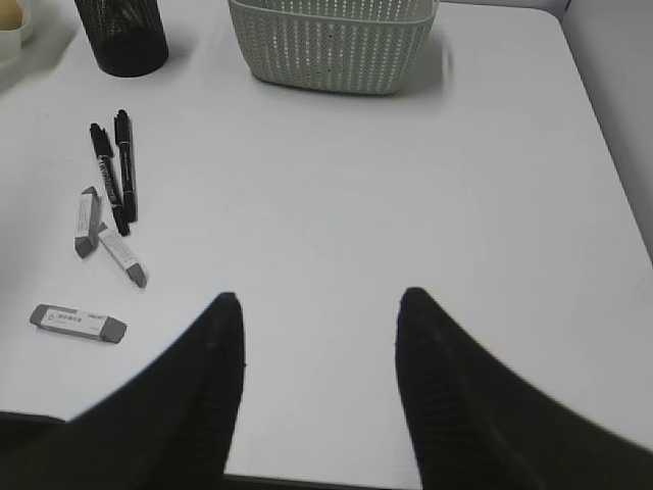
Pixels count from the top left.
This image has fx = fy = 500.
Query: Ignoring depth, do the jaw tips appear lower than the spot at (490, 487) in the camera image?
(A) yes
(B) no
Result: B
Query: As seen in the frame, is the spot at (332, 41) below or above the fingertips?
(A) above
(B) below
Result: A
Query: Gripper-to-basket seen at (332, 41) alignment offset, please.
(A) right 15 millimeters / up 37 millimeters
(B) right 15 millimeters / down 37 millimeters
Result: A
